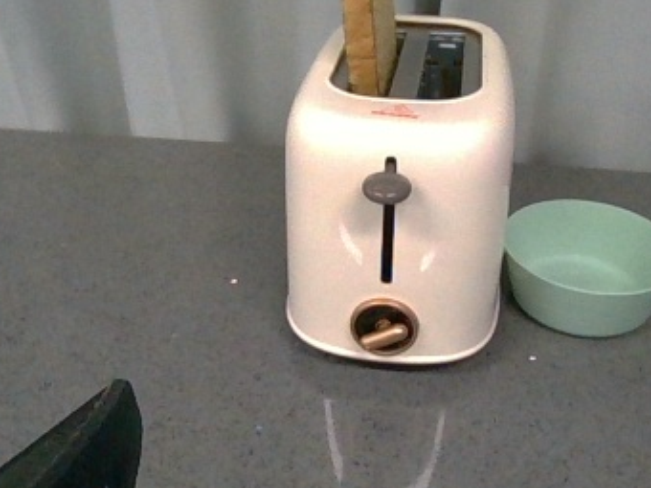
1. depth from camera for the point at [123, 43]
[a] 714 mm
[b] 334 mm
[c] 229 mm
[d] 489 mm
[a]
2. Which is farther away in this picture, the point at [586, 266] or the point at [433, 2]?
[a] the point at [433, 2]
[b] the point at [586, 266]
[a]
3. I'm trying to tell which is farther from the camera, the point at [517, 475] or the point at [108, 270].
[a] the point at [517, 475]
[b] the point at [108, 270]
[b]
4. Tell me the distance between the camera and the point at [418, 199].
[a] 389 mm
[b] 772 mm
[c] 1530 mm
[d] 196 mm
[a]
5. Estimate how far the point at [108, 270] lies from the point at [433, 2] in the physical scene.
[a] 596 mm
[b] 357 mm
[b]
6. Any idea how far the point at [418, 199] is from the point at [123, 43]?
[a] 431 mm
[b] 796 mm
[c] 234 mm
[a]
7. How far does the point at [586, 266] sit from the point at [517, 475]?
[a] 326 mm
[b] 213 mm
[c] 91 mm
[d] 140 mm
[b]
